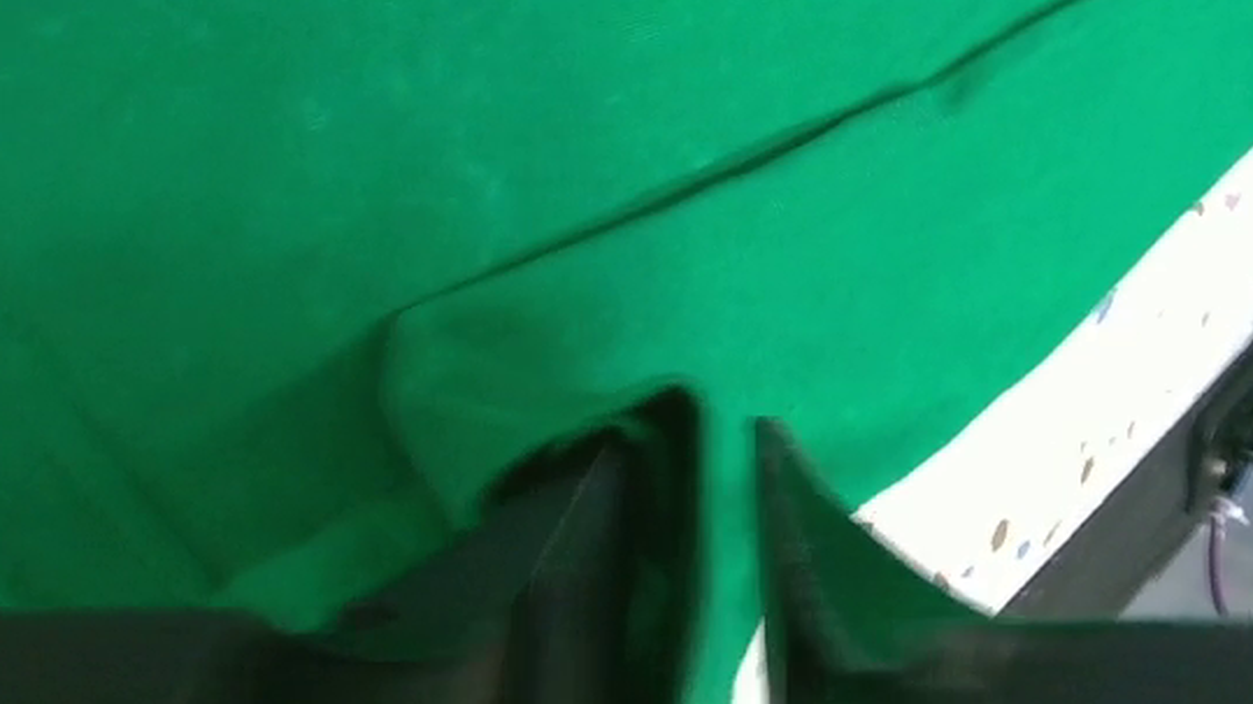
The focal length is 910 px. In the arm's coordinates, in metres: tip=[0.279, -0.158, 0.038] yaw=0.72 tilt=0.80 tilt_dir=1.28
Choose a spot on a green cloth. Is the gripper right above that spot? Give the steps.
Green cloth: at (770, 61)
Where the gripper would land: (649, 398)
Offset right in the image ≈ 0.044 m
Offset up in the image ≈ 0.050 m
Image right, in the arm's axes = (cos(yaw), sin(yaw)) = (cos(0.72), sin(0.72)) = (0.752, 0.659)
Image up, in the arm's axes = (-sin(yaw), cos(yaw)) = (-0.659, 0.752)
Move = offset right × image right + offset up × image up = 0.044 × (0.752, 0.659) + 0.050 × (-0.659, 0.752) = (0.000, 0.067) m
New position = tip + move = (0.279, -0.158) + (0.000, 0.067) = (0.279, -0.091) m
Distance to move = √(0.000² + 0.067²) = 0.067 m
Lined up (within 0.02 m)? 0.067 ≥ 0.02, so no
